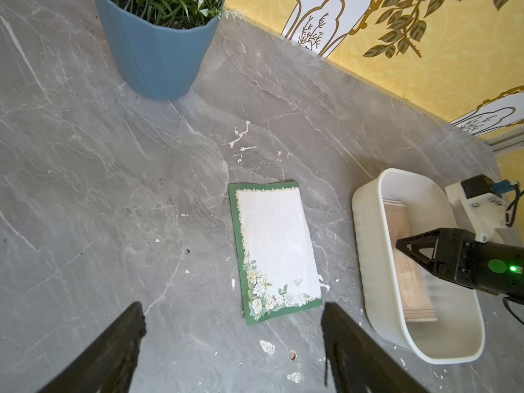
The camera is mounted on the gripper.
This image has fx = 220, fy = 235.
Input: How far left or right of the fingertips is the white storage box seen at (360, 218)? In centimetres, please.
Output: Right by 20.7 cm.
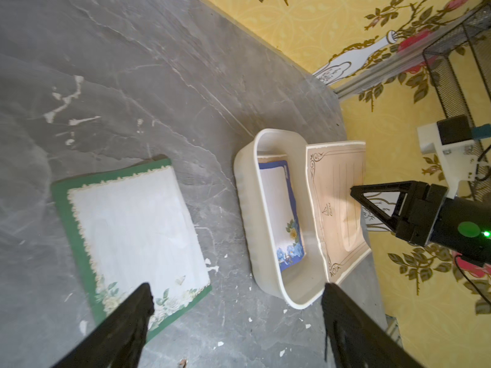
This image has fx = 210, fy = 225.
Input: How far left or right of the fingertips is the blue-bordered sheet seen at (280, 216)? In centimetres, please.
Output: Right by 7.9 cm.
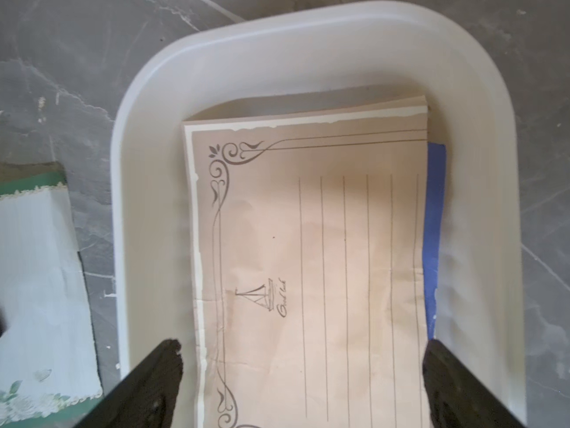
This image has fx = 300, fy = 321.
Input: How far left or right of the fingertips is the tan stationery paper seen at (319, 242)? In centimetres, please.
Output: Right by 1.3 cm.
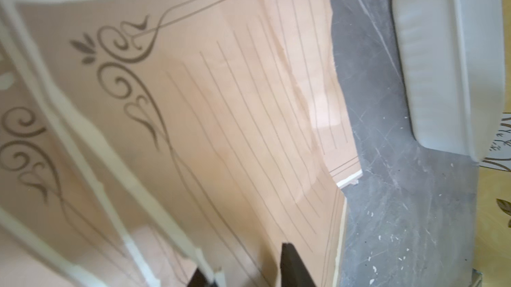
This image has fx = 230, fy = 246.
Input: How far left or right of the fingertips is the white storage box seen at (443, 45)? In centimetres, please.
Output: Right by 20.4 cm.
